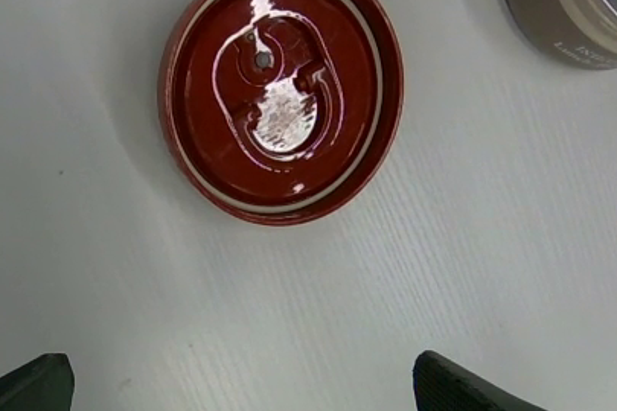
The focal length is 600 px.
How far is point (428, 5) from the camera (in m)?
0.306
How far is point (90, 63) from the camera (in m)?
0.277
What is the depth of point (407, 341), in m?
0.326
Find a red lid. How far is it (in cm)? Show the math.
Location: (281, 84)
Endpoints: (159, 90), (401, 90)
Span in pixels = 401 - 159 = 242 px
Actual span ~ 11.5 cm
Depth = focal length * actual span / span in pixels = 600 * 11.5 / 242 = 28.5 cm
